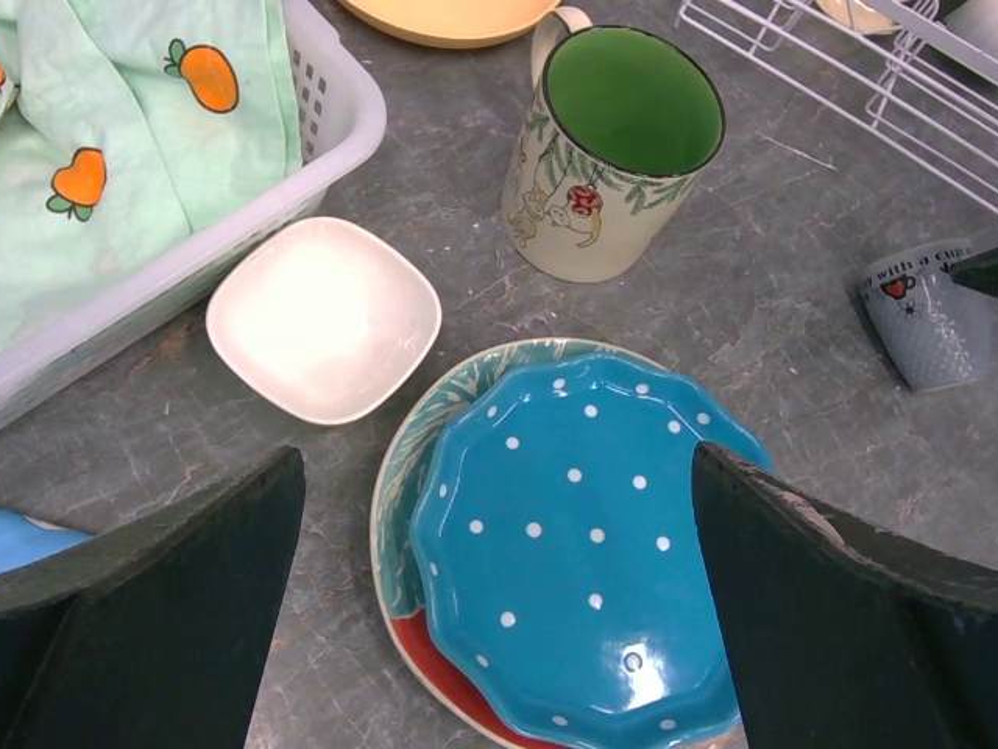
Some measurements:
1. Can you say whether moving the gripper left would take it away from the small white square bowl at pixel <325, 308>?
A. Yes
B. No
B. No
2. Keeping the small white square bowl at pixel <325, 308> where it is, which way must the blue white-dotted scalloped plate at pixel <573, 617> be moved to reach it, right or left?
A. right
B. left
B. left
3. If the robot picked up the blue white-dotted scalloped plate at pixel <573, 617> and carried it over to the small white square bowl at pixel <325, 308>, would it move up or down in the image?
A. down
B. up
B. up
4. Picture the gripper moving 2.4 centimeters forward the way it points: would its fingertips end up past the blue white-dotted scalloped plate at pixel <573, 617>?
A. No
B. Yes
A. No
